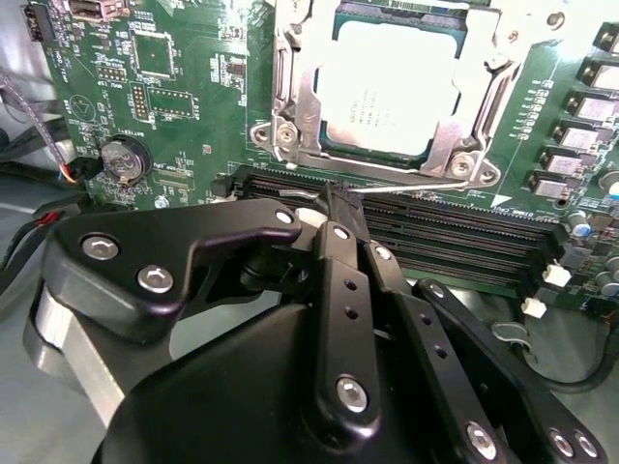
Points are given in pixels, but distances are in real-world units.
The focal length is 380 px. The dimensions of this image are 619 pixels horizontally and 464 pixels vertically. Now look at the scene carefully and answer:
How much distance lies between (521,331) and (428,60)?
0.416 feet

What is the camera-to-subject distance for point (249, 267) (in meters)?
0.108

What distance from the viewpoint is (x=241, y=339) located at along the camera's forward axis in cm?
7.2

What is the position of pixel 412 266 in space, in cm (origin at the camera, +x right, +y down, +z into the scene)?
(5.0, 1.8, 18.6)

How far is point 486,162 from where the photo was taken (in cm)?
14.7

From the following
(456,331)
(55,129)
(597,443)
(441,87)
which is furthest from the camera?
(55,129)

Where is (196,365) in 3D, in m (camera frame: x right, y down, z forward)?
(-0.019, 0.023, 0.063)

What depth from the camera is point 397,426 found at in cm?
7.0

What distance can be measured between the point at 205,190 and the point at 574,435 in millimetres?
163

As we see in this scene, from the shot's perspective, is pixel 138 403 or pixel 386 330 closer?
pixel 138 403

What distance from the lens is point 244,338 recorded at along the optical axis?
7.3 centimetres

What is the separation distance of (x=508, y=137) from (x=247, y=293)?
0.111 m

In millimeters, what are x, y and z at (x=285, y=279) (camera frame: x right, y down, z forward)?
(-7, 14, 111)

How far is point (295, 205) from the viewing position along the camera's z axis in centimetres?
17.1

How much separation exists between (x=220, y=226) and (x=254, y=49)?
0.081 m

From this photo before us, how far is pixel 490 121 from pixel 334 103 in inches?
2.22

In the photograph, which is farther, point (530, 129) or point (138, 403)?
point (530, 129)

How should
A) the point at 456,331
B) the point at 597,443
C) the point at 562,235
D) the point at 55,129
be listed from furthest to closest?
the point at 55,129, the point at 562,235, the point at 456,331, the point at 597,443

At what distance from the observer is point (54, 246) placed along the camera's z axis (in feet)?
0.224

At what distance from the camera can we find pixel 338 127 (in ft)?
0.474

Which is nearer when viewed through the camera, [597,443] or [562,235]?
[597,443]

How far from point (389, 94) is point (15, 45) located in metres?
0.173

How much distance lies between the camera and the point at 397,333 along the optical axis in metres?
0.093
